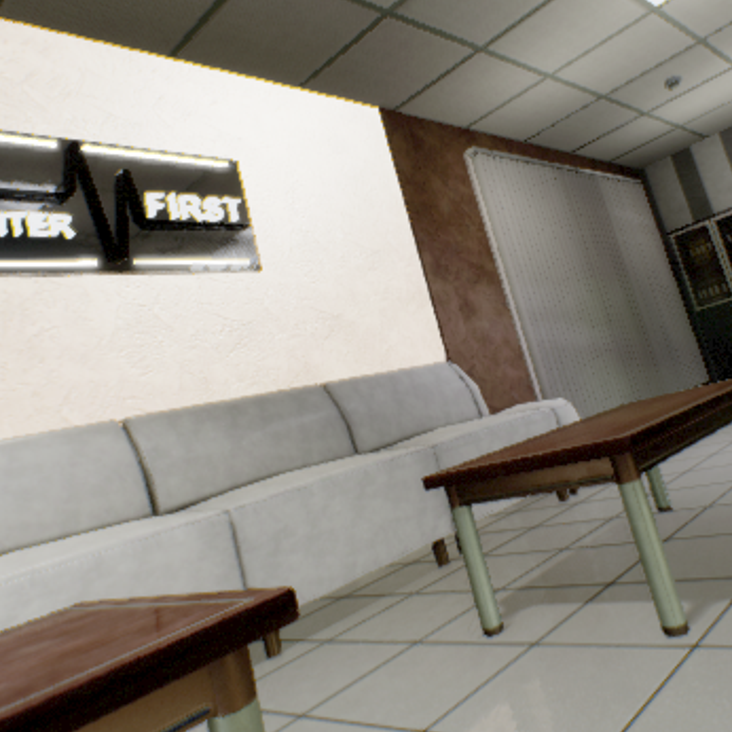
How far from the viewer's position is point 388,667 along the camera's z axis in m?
2.29

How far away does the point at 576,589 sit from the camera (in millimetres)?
2490

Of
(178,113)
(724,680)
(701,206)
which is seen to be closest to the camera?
(724,680)

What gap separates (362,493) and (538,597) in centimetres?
97

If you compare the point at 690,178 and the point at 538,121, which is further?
the point at 690,178

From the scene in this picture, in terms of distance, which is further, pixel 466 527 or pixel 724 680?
pixel 466 527

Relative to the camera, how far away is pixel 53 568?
235 centimetres

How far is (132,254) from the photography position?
3696mm

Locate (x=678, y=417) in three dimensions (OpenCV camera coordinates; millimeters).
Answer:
(952, 151, 2008)

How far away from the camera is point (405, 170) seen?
5453 millimetres

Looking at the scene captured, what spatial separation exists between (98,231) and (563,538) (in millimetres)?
2822

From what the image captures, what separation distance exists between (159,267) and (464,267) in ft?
9.07

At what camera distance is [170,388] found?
12.2ft

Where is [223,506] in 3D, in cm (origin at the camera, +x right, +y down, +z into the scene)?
(-56, 55, 288)

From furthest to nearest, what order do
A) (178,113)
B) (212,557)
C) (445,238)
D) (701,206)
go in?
(701,206), (445,238), (178,113), (212,557)

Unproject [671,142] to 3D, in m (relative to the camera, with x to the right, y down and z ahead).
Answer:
(3.92, -2.86, 8.07)

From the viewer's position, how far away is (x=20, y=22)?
3.60 metres

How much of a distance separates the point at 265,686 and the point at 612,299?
5.82 metres

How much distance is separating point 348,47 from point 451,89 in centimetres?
124

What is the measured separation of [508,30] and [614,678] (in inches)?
173

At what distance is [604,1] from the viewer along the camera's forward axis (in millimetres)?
4525

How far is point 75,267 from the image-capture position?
3484 millimetres

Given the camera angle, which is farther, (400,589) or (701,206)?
(701,206)
